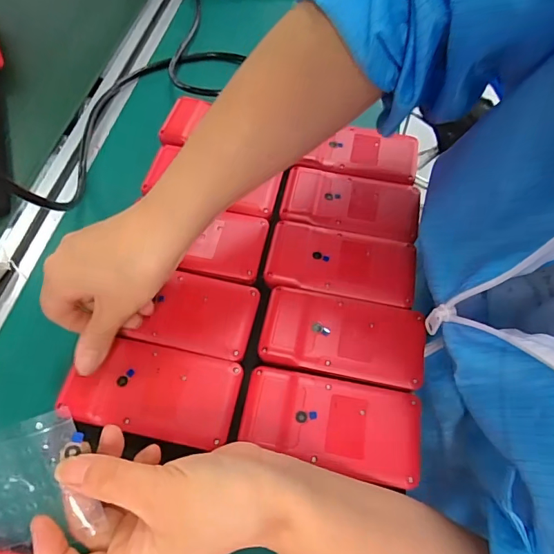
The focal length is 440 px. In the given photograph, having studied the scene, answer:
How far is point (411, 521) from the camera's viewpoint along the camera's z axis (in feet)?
0.85

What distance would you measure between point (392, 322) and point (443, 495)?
0.528ft

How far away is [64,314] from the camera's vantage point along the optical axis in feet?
0.99

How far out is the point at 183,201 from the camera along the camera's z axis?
0.26 metres

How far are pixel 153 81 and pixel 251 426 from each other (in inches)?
15.84

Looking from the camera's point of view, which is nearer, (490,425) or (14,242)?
(490,425)

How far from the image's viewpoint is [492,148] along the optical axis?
9.89 inches

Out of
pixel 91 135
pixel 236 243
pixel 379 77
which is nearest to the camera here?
pixel 379 77

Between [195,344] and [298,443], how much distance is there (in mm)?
102

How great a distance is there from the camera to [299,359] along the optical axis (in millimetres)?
322

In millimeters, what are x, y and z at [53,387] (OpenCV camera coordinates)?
(-185, 92, 367)

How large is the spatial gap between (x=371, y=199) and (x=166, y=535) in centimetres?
29.9

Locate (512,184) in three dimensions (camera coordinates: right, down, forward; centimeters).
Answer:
(13.2, -5.2, 24.8)

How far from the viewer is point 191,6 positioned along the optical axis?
1.948 feet

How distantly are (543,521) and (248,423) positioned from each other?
172 millimetres

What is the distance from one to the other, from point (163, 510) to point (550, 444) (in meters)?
0.20

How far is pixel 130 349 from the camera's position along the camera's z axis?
1.060ft

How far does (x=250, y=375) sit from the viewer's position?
31.8 cm

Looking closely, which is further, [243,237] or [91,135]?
[91,135]

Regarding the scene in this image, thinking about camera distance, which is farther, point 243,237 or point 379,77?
point 243,237

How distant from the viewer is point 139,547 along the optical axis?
21.7 centimetres

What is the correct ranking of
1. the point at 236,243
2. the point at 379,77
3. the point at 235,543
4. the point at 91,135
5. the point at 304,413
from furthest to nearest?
the point at 91,135, the point at 236,243, the point at 304,413, the point at 379,77, the point at 235,543

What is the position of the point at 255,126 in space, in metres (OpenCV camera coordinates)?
(-0.012, -0.084, 0.249)
